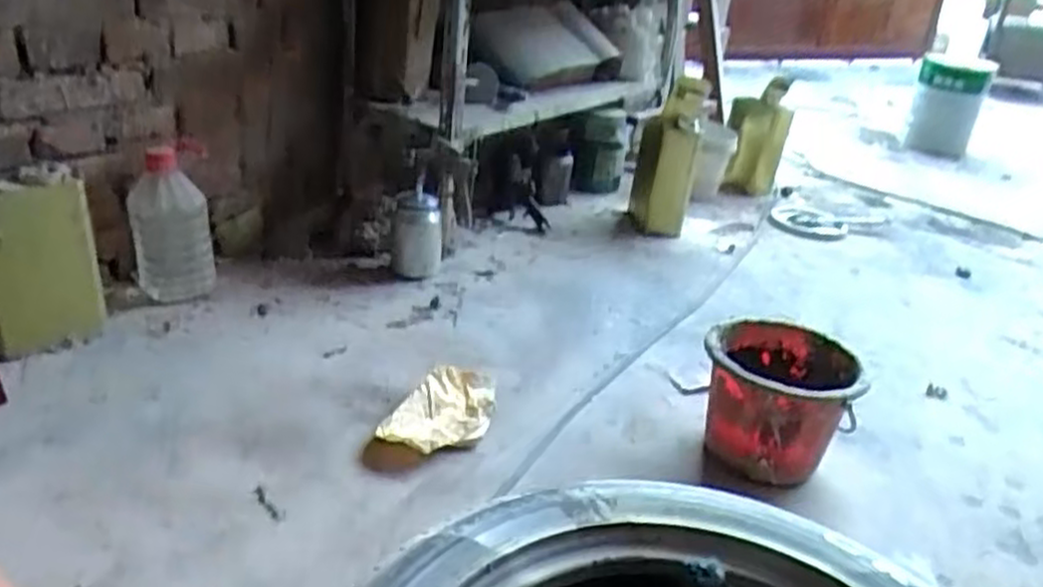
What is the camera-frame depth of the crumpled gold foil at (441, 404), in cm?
117.6
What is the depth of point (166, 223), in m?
1.377
